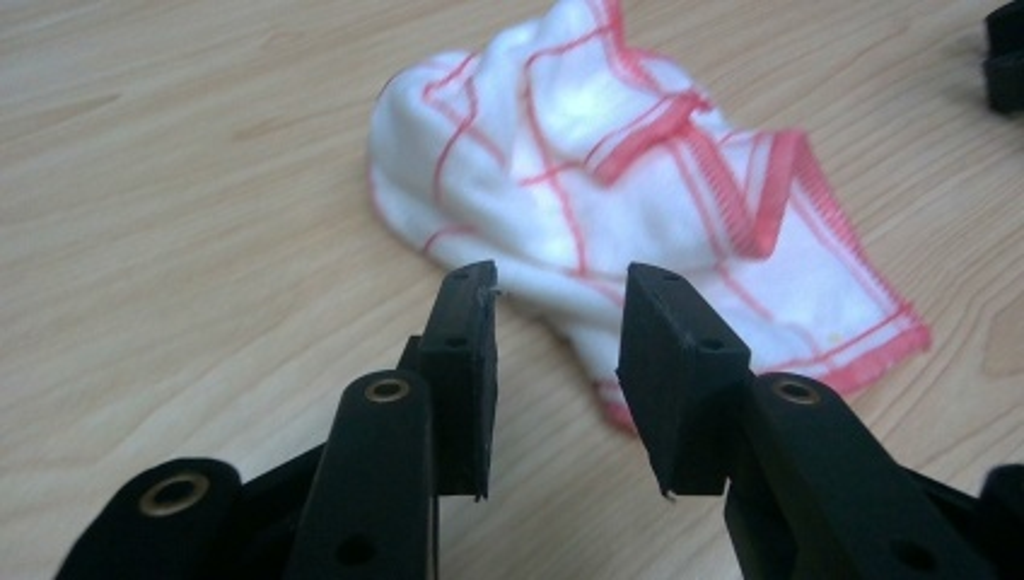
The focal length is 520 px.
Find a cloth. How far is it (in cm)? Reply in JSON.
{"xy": [563, 163], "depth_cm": 15.5}
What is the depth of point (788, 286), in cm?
15.7
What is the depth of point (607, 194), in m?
0.154
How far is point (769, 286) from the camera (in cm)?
15.7
